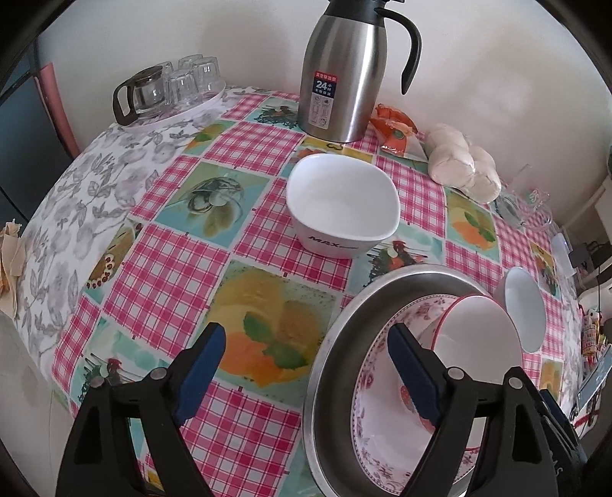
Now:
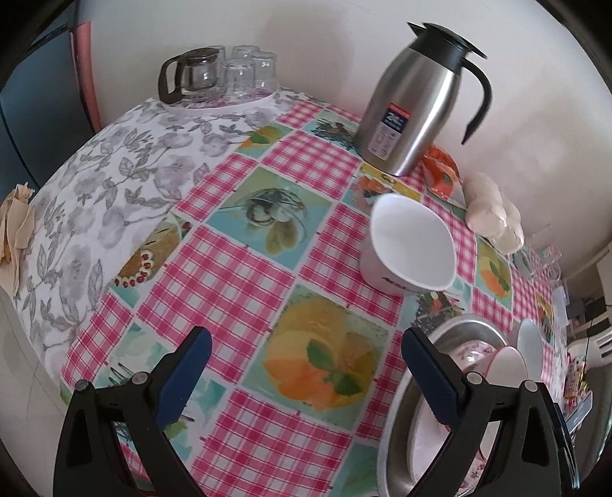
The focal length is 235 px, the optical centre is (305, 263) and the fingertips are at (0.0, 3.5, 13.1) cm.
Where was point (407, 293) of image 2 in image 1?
[353, 253]
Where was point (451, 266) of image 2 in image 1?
[393, 215]
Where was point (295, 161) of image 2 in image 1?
[235, 149]
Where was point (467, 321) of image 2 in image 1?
[423, 272]
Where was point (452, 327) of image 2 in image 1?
[400, 279]
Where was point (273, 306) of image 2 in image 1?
[210, 284]
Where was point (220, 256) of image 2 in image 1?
[165, 247]
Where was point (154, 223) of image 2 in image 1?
[114, 230]
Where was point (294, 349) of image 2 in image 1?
[231, 323]
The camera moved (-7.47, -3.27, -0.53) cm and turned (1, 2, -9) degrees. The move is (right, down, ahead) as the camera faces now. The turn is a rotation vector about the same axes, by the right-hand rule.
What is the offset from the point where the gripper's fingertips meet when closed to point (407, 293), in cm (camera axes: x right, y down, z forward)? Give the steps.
In image 1: (353, 253)
Lens distortion: too large to triangulate
Depth by eye ≈ 23.2 cm
Right of the camera ≈ 10.9 cm
Down from the camera ≈ 3.3 cm
Offset = (right, down, depth) - fingertips = (10.9, 3.3, 23.2) - (0.0, 3.5, 13.1) = (10.9, -0.2, 10.1) cm
Between the fingers? no
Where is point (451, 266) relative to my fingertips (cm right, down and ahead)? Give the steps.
In image 1: (393, 215)
Lens distortion: too large to triangulate
Depth by eye ≈ 22.0 cm
Right of the camera ≈ 15.8 cm
Down from the camera ≈ 0.3 cm
Offset = (right, down, depth) - fingertips = (15.8, 0.3, 22.0) - (0.0, 3.5, 13.1) = (15.8, -3.2, 8.9) cm
Between the fingers? no
